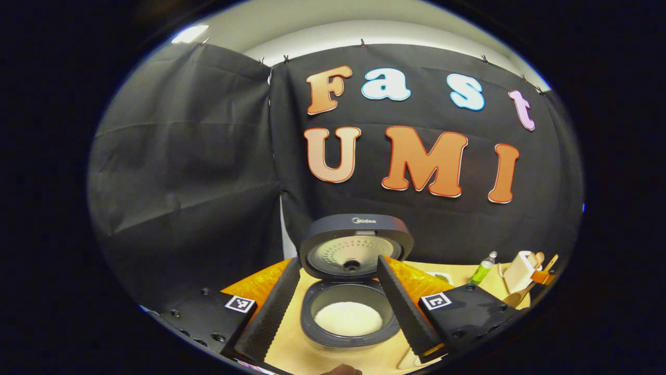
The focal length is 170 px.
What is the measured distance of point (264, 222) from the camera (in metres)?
0.93

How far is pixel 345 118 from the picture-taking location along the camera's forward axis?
2.501 ft

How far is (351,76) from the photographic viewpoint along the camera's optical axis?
2.285 feet

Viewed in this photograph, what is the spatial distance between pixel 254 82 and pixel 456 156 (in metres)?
1.22

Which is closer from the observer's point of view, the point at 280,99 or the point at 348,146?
the point at 348,146

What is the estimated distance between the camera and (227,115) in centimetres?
63.8

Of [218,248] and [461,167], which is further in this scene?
[218,248]

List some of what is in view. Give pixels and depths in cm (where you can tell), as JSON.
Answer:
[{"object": "table", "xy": [374, 359]}, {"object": "rice cooker", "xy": [349, 312]}, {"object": "lid", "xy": [356, 249], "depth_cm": 32.0}, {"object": "chopstick holder", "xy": [520, 271]}]

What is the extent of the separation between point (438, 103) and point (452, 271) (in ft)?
2.78

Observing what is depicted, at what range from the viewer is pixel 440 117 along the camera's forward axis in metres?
0.54

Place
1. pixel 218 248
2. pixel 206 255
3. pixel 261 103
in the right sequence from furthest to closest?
pixel 261 103 > pixel 218 248 > pixel 206 255

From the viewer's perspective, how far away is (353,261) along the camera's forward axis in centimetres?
35.3

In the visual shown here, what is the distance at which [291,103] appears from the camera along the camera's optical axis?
92.4 centimetres

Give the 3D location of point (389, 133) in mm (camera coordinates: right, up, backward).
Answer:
(241, 271, -659)

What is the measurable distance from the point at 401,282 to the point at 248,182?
0.88 meters

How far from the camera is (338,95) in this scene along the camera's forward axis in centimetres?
75.0

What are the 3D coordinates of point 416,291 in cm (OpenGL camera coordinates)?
(5.4, -7.7, -7.9)

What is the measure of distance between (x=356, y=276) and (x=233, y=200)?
26.51 inches
